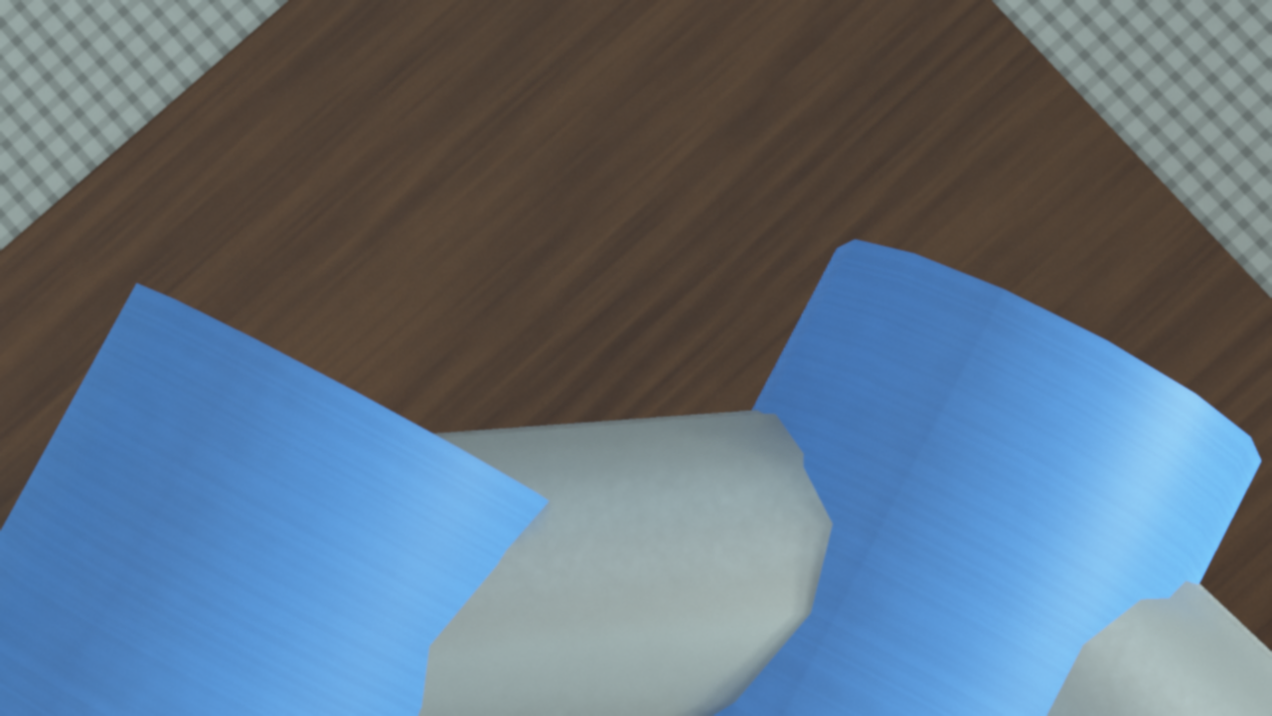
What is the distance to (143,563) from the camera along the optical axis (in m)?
0.590

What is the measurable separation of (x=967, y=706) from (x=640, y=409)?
432 millimetres

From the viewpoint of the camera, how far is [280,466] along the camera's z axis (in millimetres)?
590

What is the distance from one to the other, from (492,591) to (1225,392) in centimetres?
47.4

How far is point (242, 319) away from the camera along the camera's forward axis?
3.473 ft

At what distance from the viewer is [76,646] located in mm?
590

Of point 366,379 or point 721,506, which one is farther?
point 366,379

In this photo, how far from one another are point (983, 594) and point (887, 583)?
0.063ft

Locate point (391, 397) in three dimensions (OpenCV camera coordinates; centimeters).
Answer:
(-8.4, 1.3, 105.0)

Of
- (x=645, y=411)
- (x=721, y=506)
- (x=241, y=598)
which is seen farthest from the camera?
(x=645, y=411)

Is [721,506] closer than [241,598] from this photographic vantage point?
No

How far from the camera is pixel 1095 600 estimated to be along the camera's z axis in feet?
2.054

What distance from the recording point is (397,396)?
1050 millimetres

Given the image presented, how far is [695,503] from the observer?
24.63 inches

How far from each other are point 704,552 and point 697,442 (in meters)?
0.029

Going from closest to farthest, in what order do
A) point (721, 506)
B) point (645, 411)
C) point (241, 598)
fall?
point (241, 598) → point (721, 506) → point (645, 411)

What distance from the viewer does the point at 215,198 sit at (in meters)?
1.066

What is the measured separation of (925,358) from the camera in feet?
2.066

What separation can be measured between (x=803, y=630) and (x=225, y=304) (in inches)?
18.82

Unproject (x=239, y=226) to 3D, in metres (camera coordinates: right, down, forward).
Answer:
(-0.137, -0.046, 1.064)

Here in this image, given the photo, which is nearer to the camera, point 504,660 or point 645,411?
point 504,660

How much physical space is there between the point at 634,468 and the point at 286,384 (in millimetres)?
78

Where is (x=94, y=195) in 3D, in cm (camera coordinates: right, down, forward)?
(-18.9, -5.7, 107.0)
